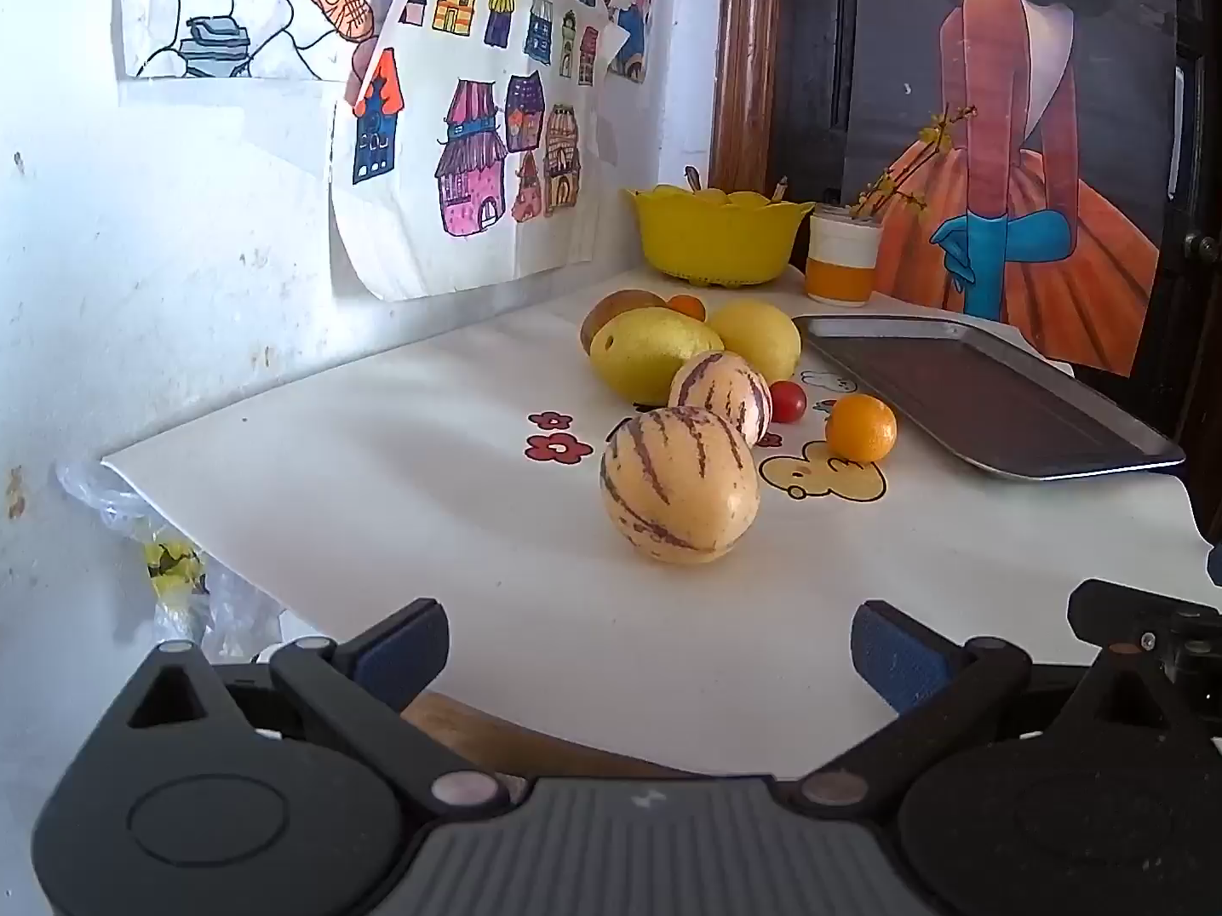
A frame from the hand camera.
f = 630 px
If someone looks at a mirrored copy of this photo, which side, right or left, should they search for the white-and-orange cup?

left

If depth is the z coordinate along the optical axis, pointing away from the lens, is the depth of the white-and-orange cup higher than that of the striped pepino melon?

yes

